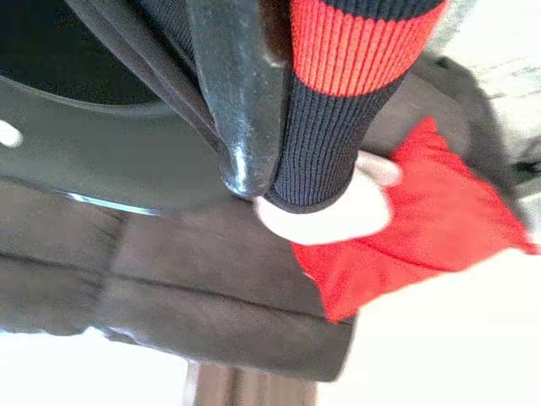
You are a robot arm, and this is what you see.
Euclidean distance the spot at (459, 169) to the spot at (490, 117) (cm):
31.5
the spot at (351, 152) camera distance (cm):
7.2
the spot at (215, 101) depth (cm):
6.7
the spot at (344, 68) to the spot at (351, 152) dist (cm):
1.9
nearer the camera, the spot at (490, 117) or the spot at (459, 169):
spot at (459, 169)
